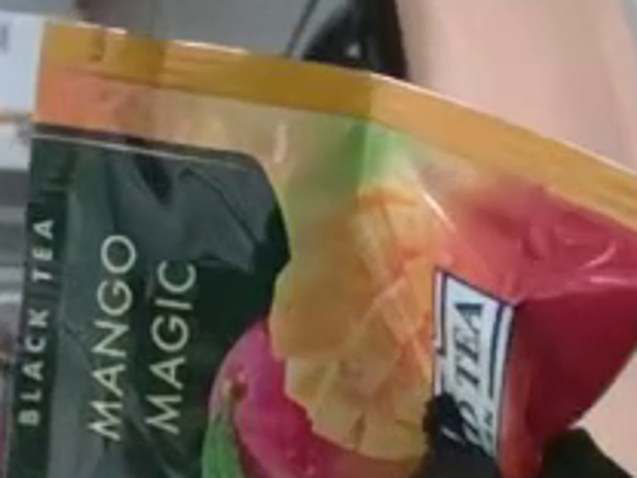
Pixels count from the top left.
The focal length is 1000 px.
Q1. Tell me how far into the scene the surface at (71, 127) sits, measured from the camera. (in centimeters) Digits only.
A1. 12

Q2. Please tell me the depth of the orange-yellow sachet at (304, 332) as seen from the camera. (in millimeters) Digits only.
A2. 116

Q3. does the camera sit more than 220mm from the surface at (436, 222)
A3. No.

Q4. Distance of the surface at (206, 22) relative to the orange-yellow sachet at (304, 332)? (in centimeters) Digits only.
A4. 496

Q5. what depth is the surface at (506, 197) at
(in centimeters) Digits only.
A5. 10

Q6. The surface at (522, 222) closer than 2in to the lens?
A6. No.

